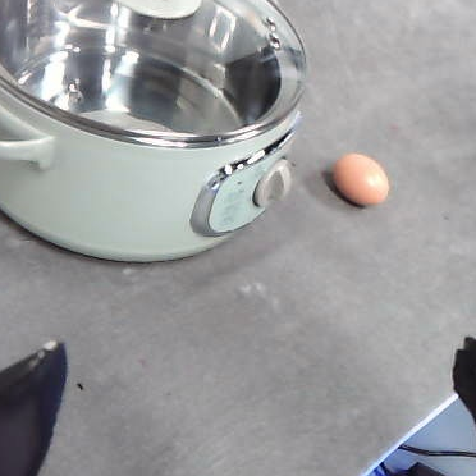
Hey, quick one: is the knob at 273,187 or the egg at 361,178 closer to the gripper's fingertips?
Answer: knob
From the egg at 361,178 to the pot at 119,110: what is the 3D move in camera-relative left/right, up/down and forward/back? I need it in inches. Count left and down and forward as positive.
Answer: [+8.7, -2.3, -0.8]
